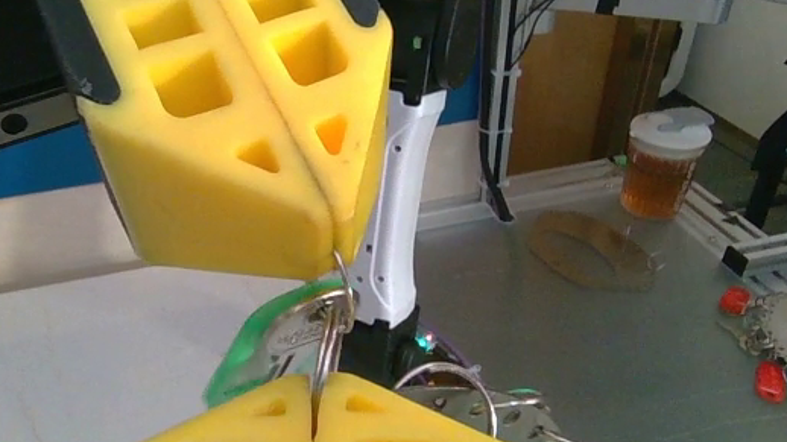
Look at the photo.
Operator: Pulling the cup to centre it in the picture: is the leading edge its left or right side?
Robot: Left.
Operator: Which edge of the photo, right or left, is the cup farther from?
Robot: Left.
